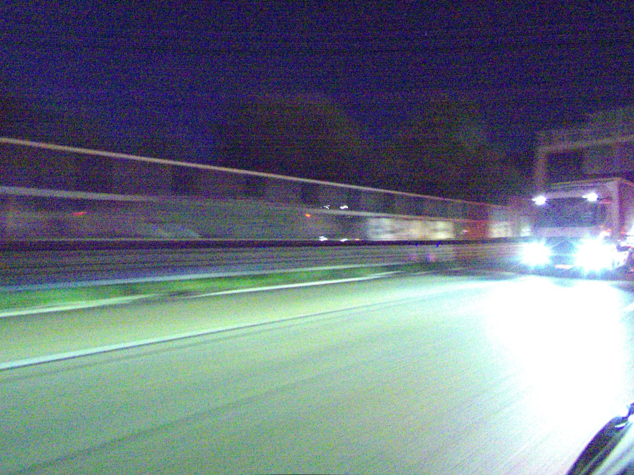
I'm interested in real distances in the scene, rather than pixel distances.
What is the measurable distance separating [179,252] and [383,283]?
20.6ft

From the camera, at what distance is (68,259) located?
26.0 feet

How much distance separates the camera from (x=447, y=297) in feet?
32.1

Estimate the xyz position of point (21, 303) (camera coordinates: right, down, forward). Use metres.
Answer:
(-5.70, 1.22, 7.34)

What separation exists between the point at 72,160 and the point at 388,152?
18.1 metres

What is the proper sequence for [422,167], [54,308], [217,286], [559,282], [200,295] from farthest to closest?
[422,167]
[559,282]
[217,286]
[200,295]
[54,308]

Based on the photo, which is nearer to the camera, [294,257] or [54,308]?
[54,308]

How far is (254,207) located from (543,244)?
11.8m

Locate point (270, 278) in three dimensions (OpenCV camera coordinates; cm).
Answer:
(-138, 118, 1170)

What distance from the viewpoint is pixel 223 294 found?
9773 millimetres

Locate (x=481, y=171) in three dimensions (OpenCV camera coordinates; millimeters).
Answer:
(11894, -4582, 28994)

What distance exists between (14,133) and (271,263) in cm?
857

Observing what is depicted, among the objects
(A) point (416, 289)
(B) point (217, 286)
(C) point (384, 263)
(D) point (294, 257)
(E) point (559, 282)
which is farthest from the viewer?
(C) point (384, 263)

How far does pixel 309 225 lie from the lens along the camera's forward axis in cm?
1496

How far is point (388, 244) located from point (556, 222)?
21.9ft

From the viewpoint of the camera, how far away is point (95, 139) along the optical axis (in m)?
10.4

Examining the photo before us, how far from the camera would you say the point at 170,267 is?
9471 millimetres

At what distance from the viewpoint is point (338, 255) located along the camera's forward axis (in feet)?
44.2

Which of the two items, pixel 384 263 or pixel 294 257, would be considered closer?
pixel 294 257

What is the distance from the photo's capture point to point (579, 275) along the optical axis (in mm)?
15846

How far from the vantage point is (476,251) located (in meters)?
20.3

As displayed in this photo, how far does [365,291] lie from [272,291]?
8.13 feet

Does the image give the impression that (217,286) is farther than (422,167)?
No
